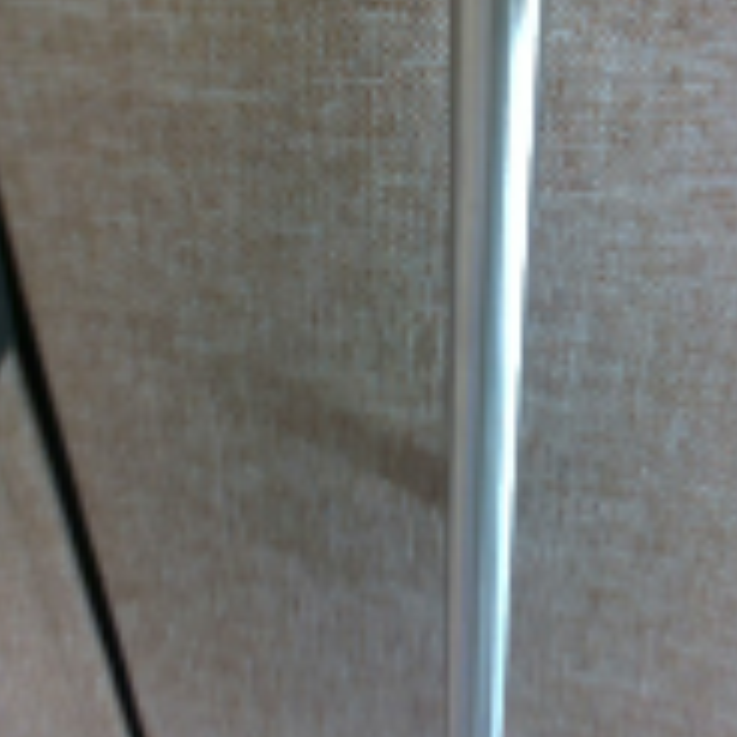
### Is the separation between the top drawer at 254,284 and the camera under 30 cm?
yes

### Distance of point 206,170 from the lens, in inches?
about 5.8 in

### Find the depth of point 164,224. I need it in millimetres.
about 154 mm

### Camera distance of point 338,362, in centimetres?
about 16.4 cm

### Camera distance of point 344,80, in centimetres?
about 13.8 cm

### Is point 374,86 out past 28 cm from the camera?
no

